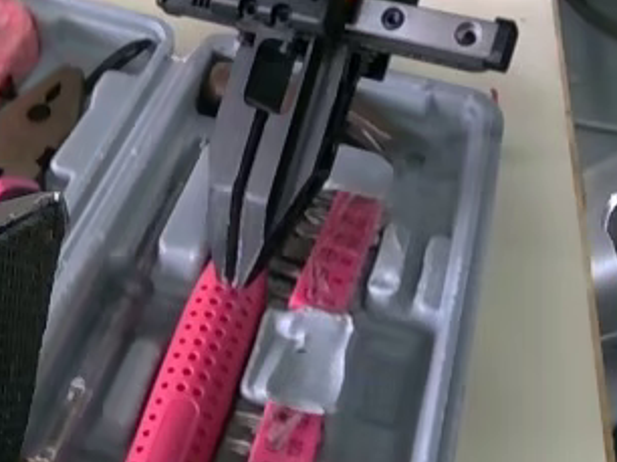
Q1. What's the camera depth reading for the open tool case seen at (438, 281)?
A. 54.4 cm
B. 23.6 cm
C. 15.6 cm
D. 35.8 cm
A1. B. 23.6 cm

Q2. Tell me the distance between the pink handle seen at (176, 420) and the open tool case seen at (438, 281).
A. 2.6 cm
B. 15.0 cm
C. 4.7 cm
D. 8.4 cm
A2. D. 8.4 cm

Q3. Any idea how far the surface at (521, 398) is from the surface at (134, 319)?
A. 11.2 cm
B. 5.8 cm
A3. A. 11.2 cm

Q4. Distance of the surface at (132, 281) relative to the surface at (363, 354)?
A. 7.0 cm
B. 4.8 cm
A4. A. 7.0 cm

Q5. Judging by depth only, is the surface at (521, 398) nearer to the viewer than the pink handle seen at (176, 420)?
A. Yes
B. No
A5. B. No

Q6. Estimate the real-world distance between the surface at (555, 341) and the surface at (202, 337).
A. 22.3 cm
B. 46.5 cm
C. 10.7 cm
D. 96.9 cm
A6. C. 10.7 cm

Q7. How far is the surface at (555, 341) from me, looking through this camera?
A. 24.9 cm
B. 14.6 cm
A7. A. 24.9 cm

Q8. What distance is the surface at (202, 337) from the camera at?
A. 31.1 cm
B. 44.5 cm
C. 21.7 cm
D. 15.2 cm
A8. C. 21.7 cm

